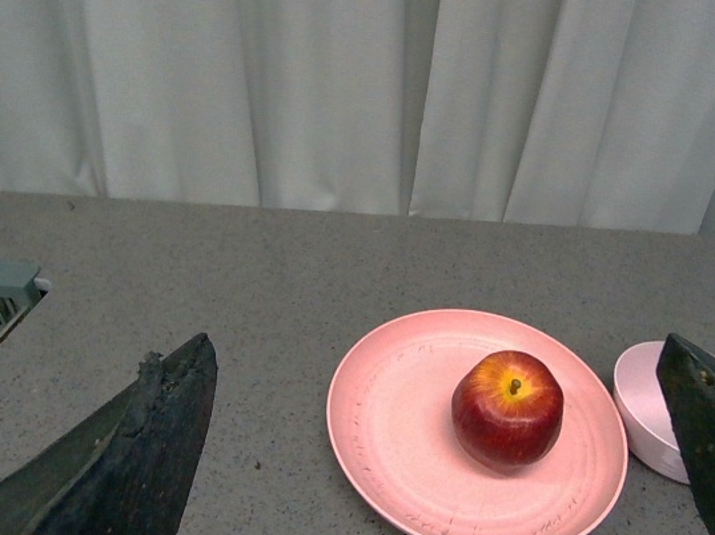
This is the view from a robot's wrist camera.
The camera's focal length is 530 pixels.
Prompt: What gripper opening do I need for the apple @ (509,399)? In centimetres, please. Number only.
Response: 8.2

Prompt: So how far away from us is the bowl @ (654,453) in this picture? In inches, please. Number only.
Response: 15.4

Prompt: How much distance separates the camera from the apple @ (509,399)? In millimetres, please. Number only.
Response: 363

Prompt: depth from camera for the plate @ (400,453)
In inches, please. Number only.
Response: 15.8

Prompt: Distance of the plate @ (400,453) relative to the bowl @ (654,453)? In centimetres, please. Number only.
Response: 18.9

